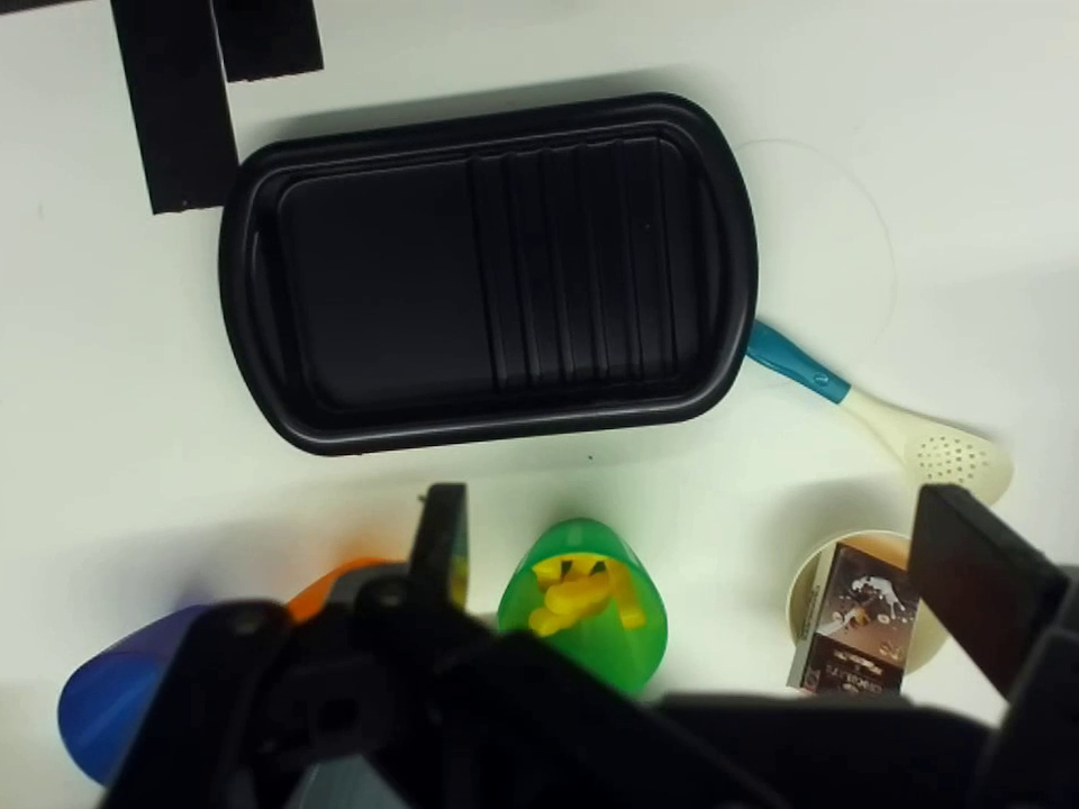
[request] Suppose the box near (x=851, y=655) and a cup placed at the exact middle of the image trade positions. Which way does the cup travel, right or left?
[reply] right
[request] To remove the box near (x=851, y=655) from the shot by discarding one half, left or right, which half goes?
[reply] right
